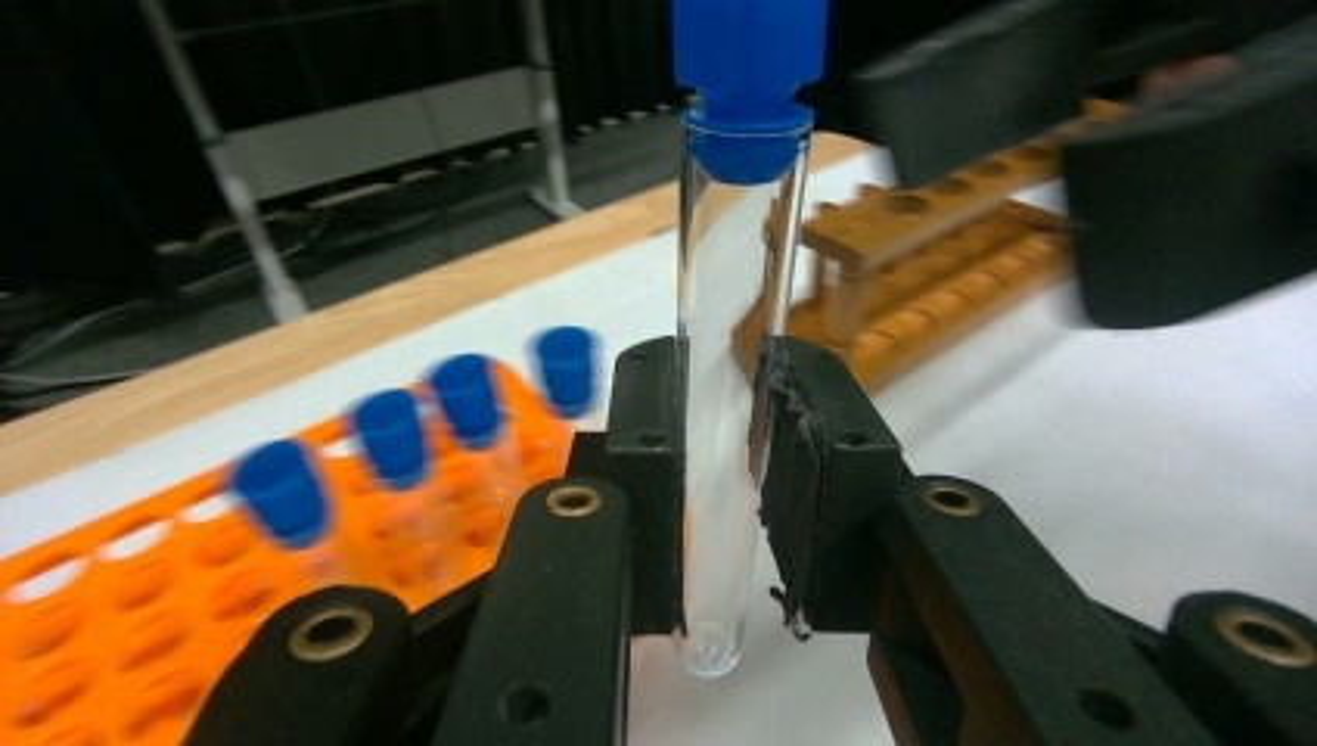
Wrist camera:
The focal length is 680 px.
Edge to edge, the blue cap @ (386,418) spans 1.3 cm.
